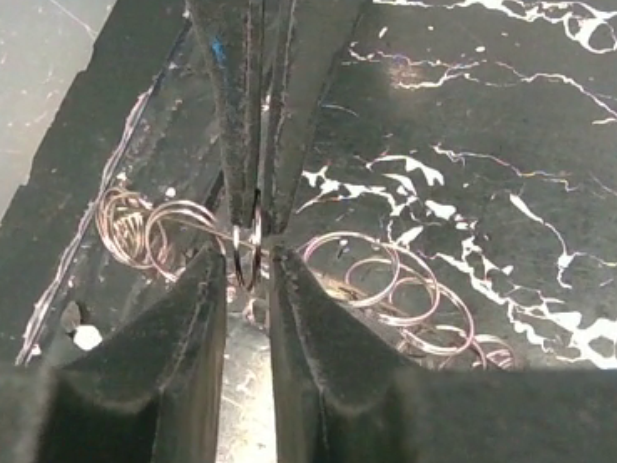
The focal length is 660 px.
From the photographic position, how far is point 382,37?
14.51 inches

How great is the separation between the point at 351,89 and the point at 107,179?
150mm

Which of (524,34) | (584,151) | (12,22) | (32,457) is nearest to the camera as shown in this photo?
(32,457)

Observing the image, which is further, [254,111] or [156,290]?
[156,290]

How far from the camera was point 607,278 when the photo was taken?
311 mm

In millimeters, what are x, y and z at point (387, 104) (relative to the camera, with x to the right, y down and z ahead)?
(42, -69, 356)

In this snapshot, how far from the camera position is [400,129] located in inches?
13.81

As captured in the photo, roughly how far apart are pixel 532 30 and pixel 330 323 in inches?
12.00

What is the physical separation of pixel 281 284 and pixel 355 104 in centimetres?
25.6

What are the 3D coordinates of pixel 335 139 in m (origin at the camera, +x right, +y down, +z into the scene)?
(0.014, -0.050, 0.356)

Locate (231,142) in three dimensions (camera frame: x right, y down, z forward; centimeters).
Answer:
(-1.6, -1.8, 13.1)

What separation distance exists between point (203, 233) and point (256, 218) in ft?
0.71

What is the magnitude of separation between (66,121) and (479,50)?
24.8 centimetres

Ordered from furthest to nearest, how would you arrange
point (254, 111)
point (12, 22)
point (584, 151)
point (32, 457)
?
1. point (12, 22)
2. point (584, 151)
3. point (254, 111)
4. point (32, 457)

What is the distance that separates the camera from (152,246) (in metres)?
0.36

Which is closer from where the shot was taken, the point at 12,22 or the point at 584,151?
the point at 584,151

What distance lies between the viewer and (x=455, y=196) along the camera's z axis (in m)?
0.34

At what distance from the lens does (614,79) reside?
337 mm

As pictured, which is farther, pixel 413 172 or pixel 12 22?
pixel 12 22

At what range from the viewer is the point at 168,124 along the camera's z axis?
15.03 inches

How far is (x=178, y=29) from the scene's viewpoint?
15.66 inches

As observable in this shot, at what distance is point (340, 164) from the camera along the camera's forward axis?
1.152 feet

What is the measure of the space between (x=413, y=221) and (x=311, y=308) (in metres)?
0.24
